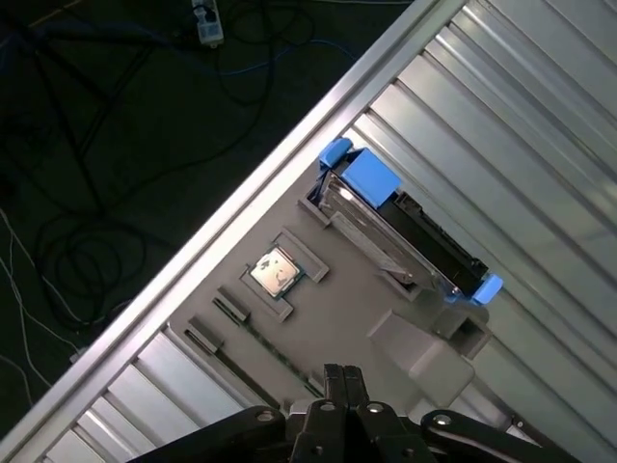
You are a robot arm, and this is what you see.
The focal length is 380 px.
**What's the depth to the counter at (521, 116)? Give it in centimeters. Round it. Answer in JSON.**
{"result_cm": 36}

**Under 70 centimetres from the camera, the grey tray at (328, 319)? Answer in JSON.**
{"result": true}

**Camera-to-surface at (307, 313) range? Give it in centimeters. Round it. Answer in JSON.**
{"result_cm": 34}

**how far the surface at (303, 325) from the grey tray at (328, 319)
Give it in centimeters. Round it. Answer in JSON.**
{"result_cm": 2}

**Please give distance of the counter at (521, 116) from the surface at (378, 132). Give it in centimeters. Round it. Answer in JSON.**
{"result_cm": 14}

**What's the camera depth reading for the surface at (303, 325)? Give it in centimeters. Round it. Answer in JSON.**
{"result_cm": 34}

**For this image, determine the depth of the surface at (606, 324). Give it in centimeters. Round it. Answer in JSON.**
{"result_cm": 36}

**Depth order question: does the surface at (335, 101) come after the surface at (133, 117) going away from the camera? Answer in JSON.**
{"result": false}

